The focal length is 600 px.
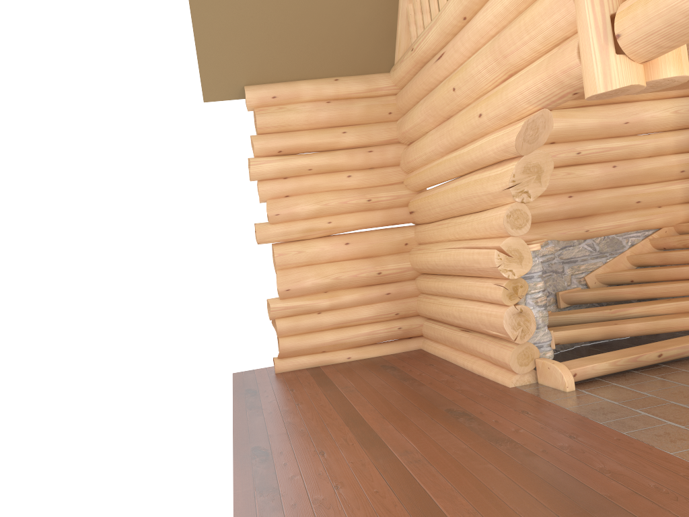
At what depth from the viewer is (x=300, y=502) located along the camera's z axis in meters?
4.24

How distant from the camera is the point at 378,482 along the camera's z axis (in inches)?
174

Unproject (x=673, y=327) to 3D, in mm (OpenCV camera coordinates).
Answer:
(3790, 795, 6880)

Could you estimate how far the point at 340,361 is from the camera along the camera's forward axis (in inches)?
363

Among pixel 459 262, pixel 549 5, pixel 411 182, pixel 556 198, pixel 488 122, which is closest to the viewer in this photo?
pixel 549 5

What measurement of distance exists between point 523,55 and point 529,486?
3713mm

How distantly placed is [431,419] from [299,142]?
4909mm

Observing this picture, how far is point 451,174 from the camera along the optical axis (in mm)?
7632

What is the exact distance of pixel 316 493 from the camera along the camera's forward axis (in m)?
4.37

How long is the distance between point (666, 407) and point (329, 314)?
16.7ft

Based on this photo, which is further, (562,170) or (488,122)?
(562,170)

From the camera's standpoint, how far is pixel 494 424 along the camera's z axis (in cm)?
535

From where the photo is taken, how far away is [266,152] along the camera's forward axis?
9017 mm

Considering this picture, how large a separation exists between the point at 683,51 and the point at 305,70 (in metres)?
5.84

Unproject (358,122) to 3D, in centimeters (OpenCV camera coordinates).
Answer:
(22, -212, 932)

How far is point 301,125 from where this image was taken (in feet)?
29.9

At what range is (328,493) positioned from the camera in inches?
171

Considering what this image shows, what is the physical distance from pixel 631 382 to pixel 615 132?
3.64 meters

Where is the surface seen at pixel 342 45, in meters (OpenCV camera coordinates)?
(-0.04, -3.20, 8.98)

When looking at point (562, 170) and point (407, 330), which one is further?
point (407, 330)

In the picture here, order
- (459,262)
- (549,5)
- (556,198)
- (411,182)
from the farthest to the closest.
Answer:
(411,182), (556,198), (459,262), (549,5)

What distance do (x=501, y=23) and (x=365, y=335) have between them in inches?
199
